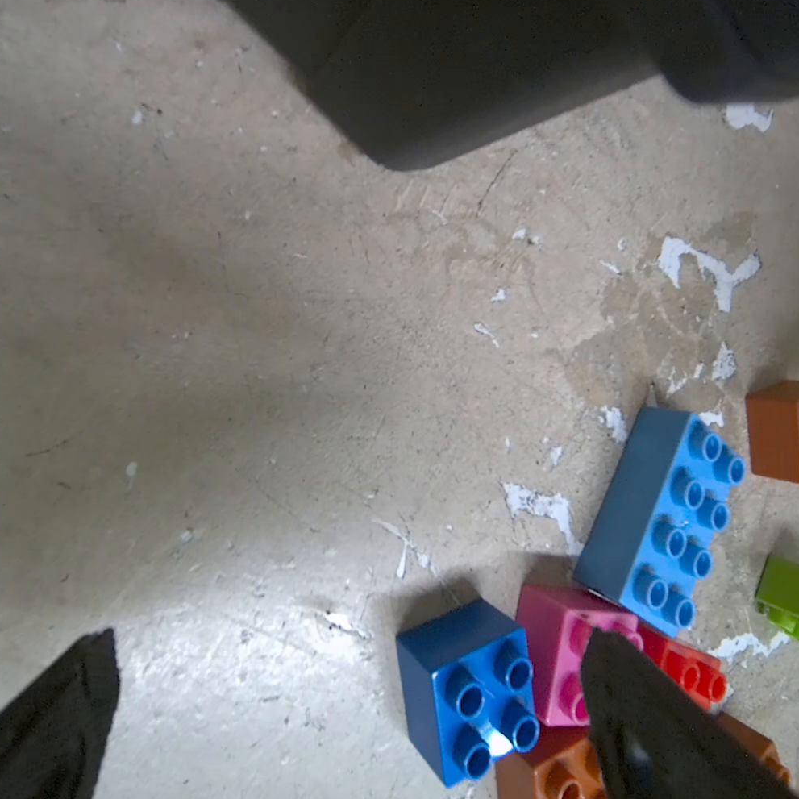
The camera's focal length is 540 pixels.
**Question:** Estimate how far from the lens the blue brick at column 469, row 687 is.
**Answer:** Somewhere near 5.5 in.

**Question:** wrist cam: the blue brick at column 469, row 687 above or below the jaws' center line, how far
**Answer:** I'd say 1.8 in down.

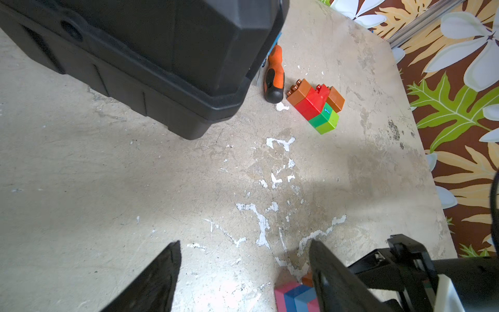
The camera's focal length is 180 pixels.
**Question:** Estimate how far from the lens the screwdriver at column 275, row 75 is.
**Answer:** Somewhere near 11.0 in.

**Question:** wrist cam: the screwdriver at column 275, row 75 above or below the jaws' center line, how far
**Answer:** I'd say 2.6 in up.

